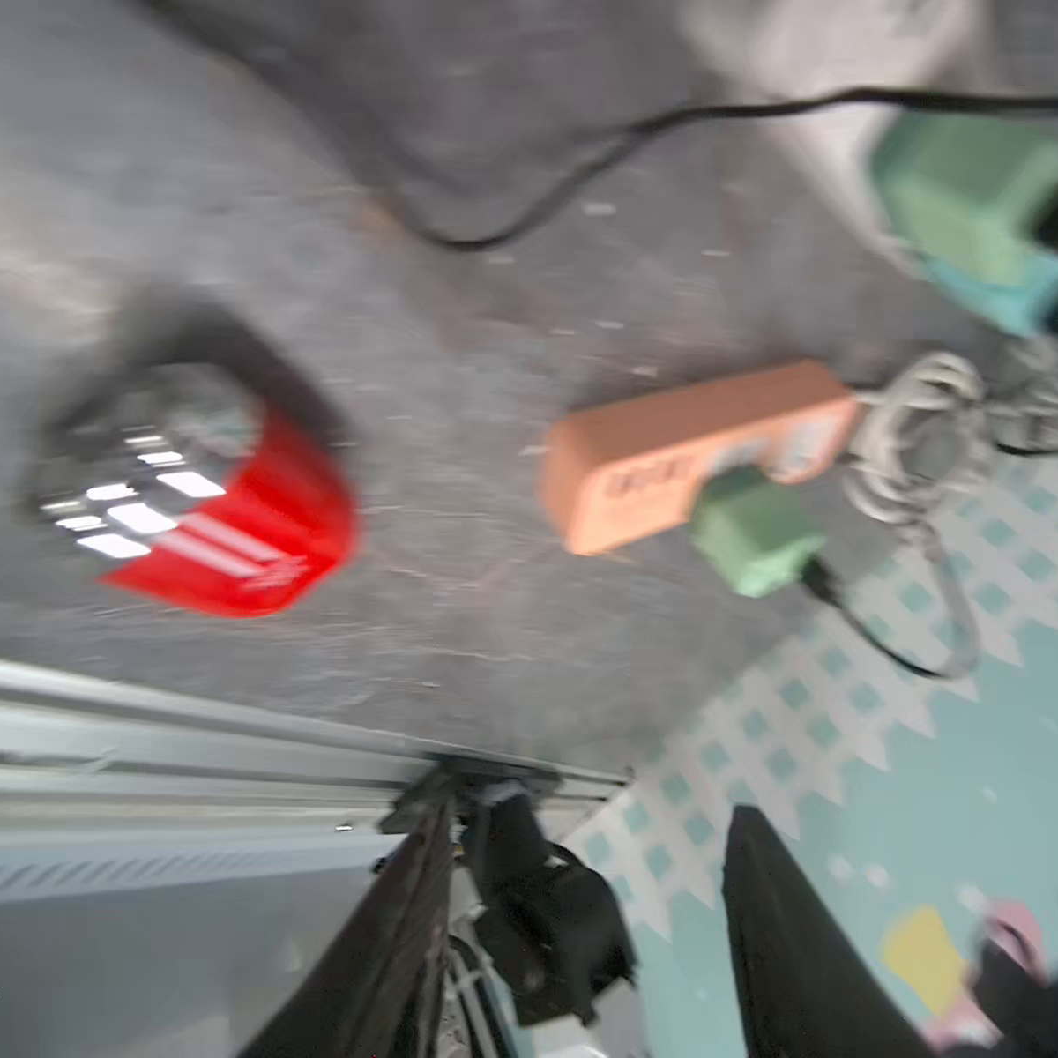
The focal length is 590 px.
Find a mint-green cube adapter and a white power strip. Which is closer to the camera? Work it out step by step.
Mint-green cube adapter: pixel (759, 538), depth ≈ 24.1 cm
White power strip: pixel (782, 46), depth ≈ 14.0 cm
Compare the depths: 14.0 < 24.1
Answer: white power strip
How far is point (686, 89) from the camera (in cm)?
16.7
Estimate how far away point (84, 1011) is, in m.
0.35
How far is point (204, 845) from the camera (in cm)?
30.1
